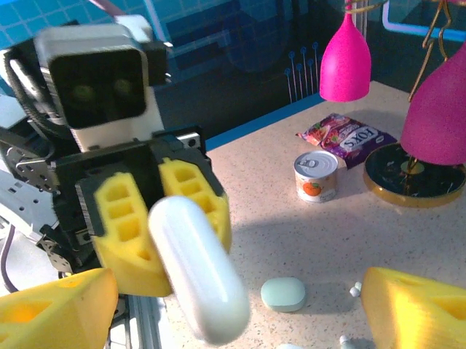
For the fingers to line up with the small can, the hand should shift 13.9 cm to the right.
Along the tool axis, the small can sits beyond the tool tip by 38.3 cm.
